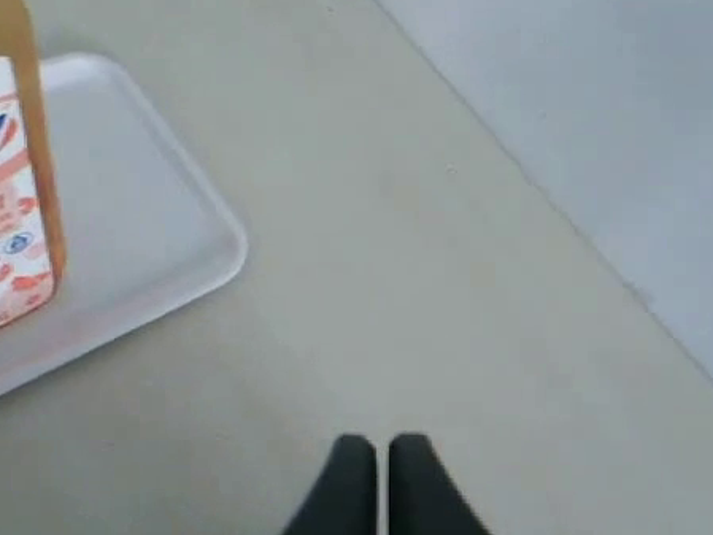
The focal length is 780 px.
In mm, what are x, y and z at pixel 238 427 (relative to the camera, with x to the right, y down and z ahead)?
(-55, 76, 372)

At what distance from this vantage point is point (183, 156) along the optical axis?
0.45 metres

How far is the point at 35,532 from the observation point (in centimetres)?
32.8

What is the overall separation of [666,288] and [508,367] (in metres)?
0.11

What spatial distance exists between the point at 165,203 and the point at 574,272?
0.24 meters

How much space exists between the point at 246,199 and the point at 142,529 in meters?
0.19

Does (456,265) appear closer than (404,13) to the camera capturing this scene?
Yes

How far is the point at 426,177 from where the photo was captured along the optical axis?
48.9 centimetres

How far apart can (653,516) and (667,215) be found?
0.16 meters

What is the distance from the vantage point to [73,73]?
46.4 cm

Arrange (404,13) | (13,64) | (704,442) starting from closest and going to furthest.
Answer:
(13,64), (704,442), (404,13)

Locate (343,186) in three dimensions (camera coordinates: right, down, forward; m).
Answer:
(-0.007, -0.048, 0.468)

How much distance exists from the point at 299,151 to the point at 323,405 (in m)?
0.16

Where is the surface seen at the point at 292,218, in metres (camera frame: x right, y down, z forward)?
(-0.036, -0.028, 0.446)

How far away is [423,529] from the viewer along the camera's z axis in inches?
3.39

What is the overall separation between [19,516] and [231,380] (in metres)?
0.11

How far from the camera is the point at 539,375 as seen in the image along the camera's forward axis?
1.406 ft

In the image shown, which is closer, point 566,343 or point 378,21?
point 566,343

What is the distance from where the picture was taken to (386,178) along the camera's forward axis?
48.0 cm

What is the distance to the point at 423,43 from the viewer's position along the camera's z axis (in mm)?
541

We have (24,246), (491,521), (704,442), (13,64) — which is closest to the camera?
(13,64)

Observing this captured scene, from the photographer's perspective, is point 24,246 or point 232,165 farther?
point 232,165

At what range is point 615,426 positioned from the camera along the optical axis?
422 millimetres
